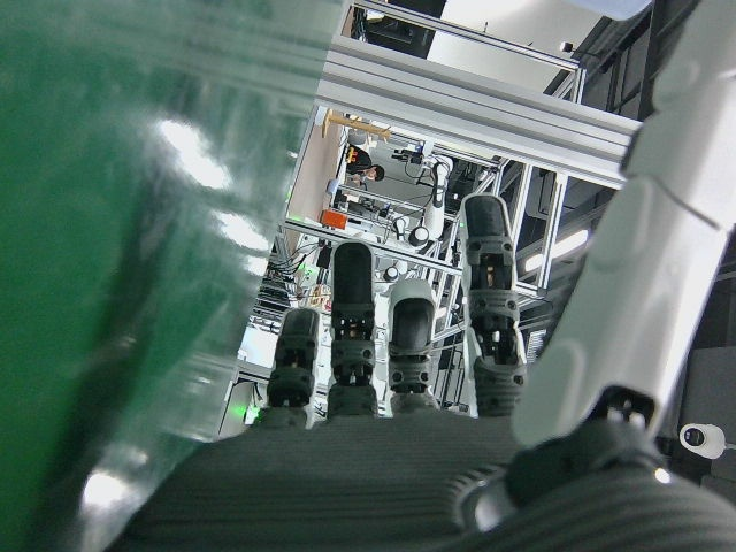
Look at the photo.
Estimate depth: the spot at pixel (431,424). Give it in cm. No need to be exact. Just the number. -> 12
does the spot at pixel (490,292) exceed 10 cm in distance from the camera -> Yes.
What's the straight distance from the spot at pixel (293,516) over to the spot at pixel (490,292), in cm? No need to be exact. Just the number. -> 12
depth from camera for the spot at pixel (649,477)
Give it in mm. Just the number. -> 77
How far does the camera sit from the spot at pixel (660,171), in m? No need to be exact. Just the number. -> 0.09
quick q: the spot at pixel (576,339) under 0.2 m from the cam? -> Yes.
